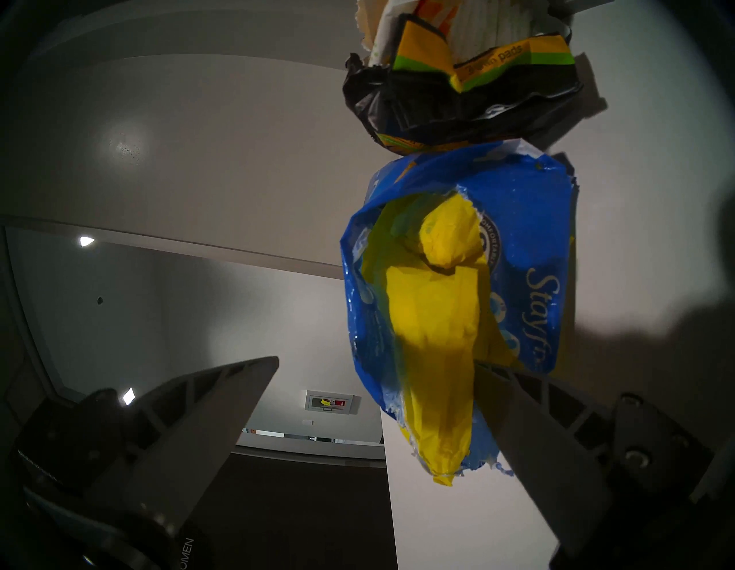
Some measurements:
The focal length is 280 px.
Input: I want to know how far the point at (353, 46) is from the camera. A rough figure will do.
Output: approximately 0.40 metres
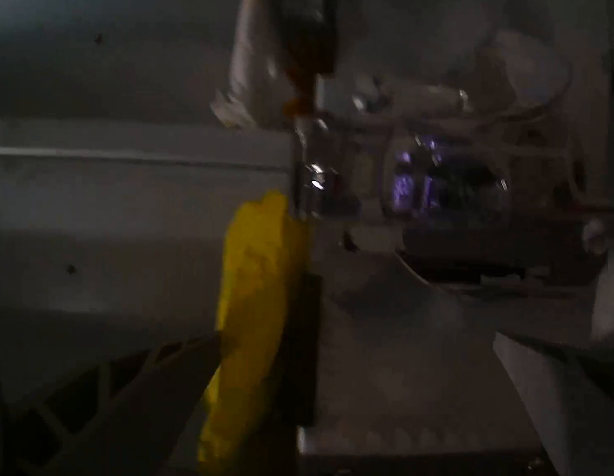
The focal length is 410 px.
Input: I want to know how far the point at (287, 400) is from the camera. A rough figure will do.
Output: approximately 0.14 metres
